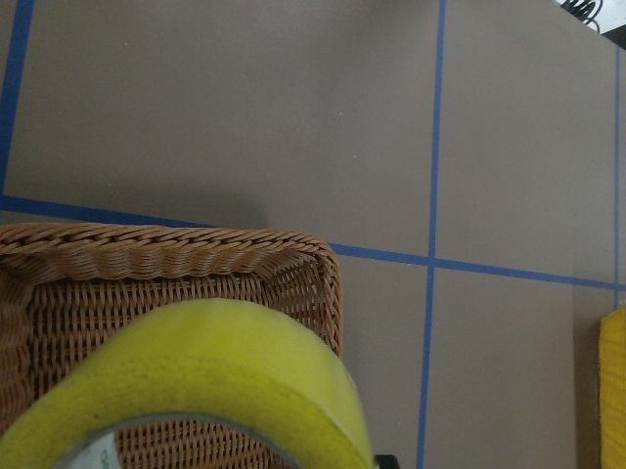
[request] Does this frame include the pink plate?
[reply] No
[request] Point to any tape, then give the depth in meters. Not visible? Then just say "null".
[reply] (204,371), 0.109 m
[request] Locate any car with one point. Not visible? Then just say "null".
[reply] null
